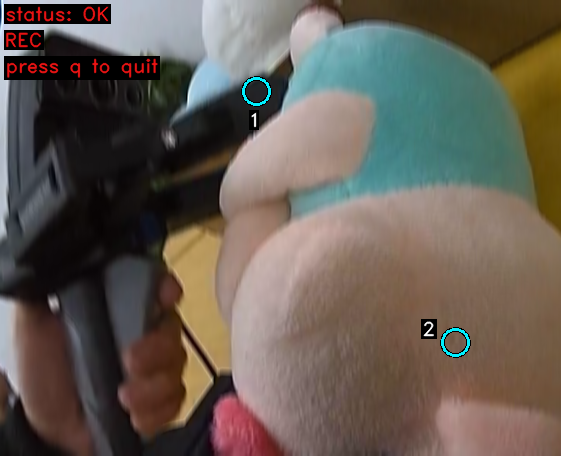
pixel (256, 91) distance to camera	0.176 m.
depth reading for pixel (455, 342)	0.079 m.
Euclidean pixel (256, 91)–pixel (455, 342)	0.128 m.
